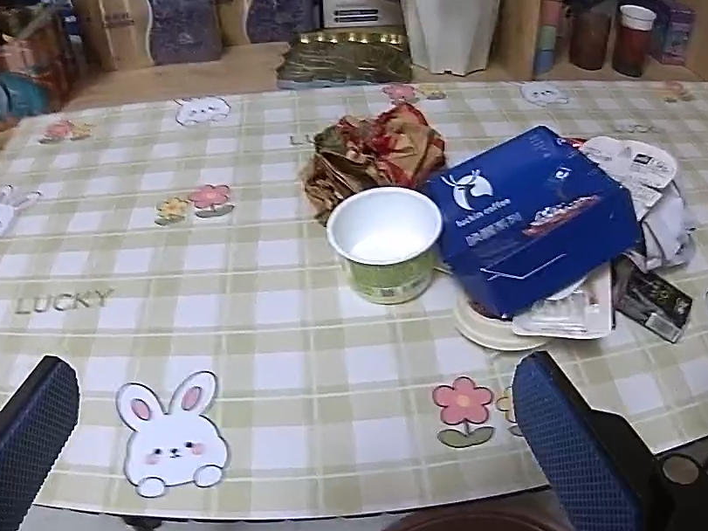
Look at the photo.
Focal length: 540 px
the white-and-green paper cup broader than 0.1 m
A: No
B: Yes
A
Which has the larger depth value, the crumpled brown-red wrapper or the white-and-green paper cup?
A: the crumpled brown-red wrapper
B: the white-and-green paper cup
A
